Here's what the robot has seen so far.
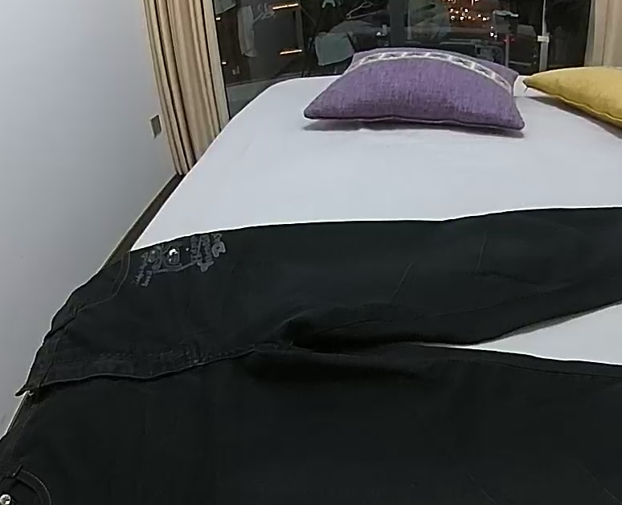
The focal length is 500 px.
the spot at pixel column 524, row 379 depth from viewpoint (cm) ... 35.8
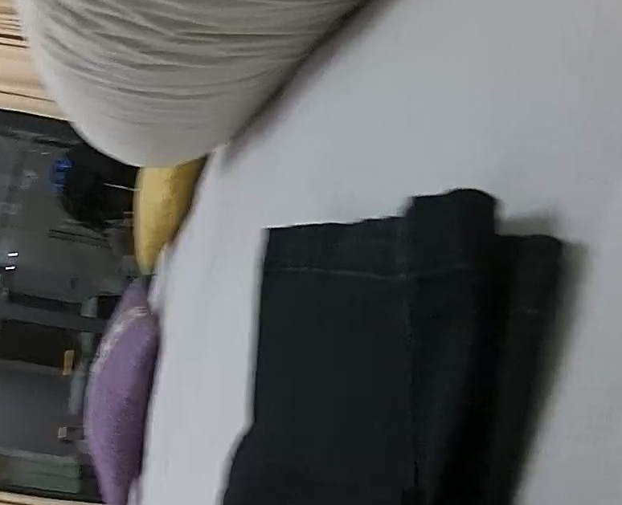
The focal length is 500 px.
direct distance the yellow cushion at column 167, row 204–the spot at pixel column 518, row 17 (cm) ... 87.4
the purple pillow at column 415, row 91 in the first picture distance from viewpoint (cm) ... 94.7
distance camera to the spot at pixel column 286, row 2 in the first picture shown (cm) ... 331.3
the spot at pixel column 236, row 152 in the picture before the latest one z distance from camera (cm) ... 93.3
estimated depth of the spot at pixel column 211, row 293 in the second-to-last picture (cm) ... 50.2
